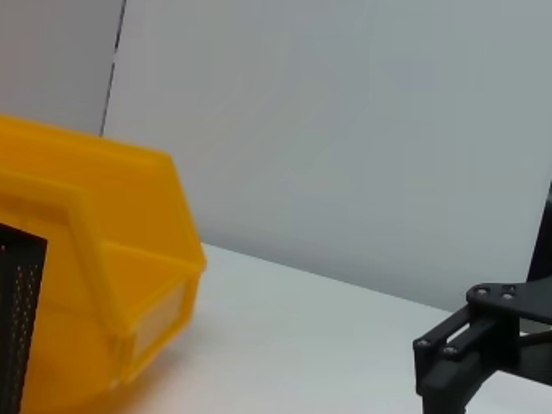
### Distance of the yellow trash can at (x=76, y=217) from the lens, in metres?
0.450

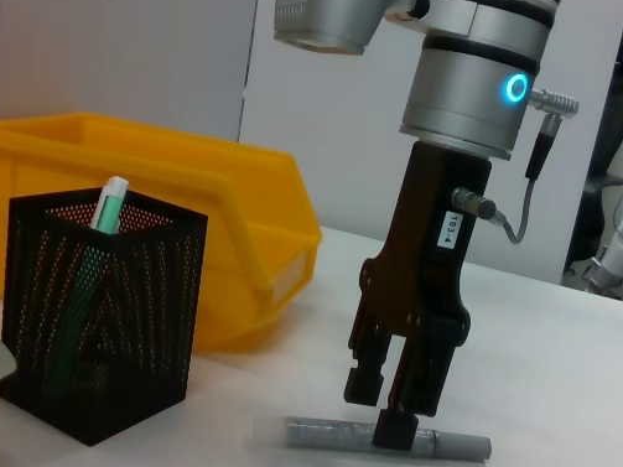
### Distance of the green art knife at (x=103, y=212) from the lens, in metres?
0.392

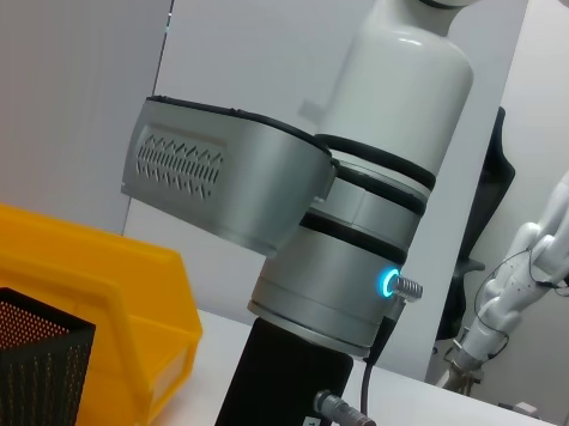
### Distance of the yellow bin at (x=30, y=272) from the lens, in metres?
0.463

